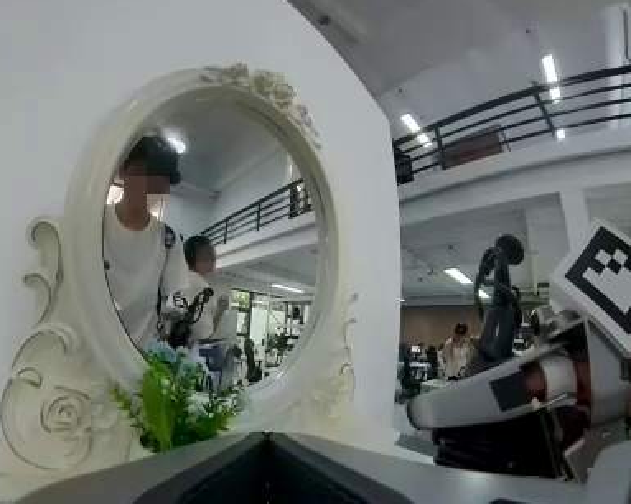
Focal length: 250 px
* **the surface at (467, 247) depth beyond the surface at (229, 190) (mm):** 3522
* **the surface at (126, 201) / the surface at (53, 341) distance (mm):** 208
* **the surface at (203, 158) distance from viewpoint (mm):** 408
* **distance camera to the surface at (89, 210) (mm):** 233
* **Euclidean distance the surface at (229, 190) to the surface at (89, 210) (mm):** 246
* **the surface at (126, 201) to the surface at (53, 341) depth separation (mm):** 115
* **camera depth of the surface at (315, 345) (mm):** 491
